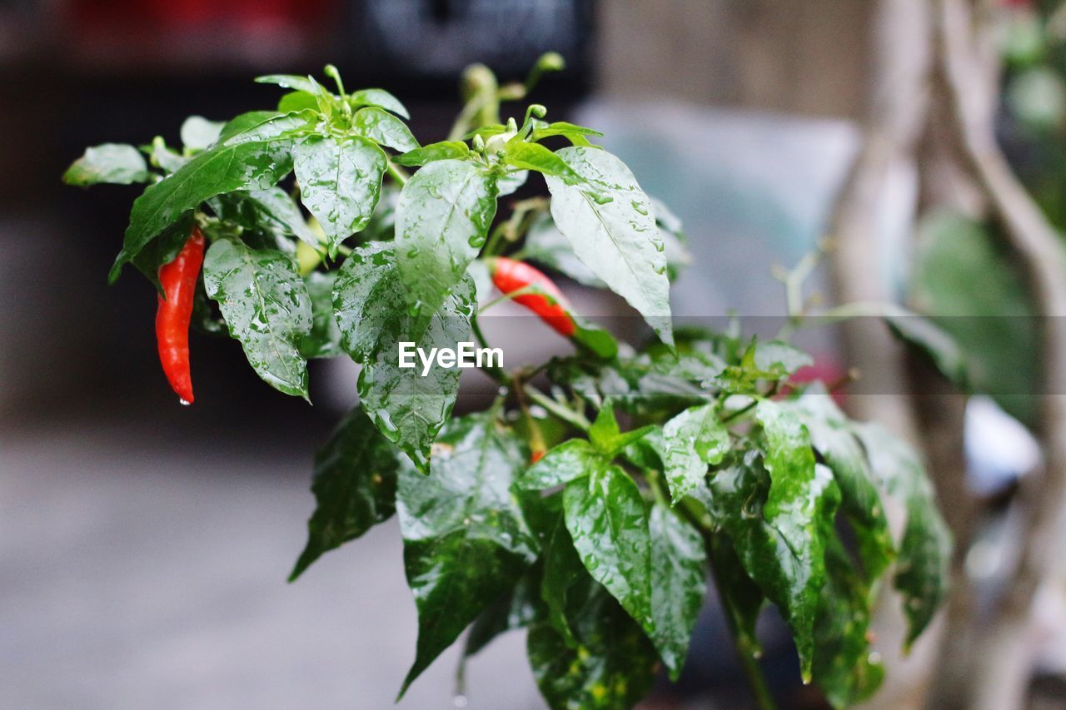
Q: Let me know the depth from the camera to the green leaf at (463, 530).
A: Somewhere near 344 mm.
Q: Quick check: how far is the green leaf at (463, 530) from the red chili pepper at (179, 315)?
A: It comes to 84 mm.
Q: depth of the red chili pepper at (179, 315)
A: About 327 mm from the camera.
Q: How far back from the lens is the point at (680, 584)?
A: Maybe 357 mm.
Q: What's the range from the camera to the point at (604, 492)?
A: Looks like 332 mm.
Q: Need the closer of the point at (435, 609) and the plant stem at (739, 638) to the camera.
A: The point at (435, 609), by the look of it.
